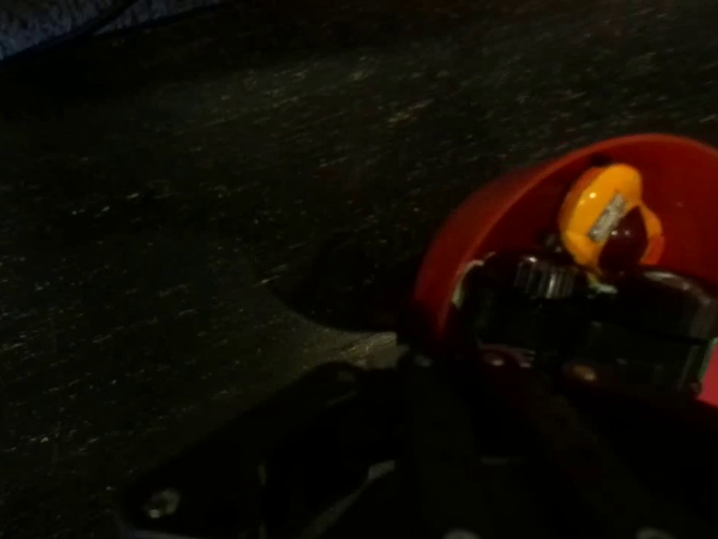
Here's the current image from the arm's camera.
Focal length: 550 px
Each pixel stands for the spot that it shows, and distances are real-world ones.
[request] Tell me the distance between the point at 552,233 and the point at 69,452.
[reply] I'd say 21.6 centimetres.
[request] Tell me the distance between the point at 176,198 and the point at 315,155.
[reply] I'd say 6.1 centimetres.
[request] Tell me the distance between the point at 356,207 and the point at 185,221.
[reply] I'd say 7.4 centimetres.
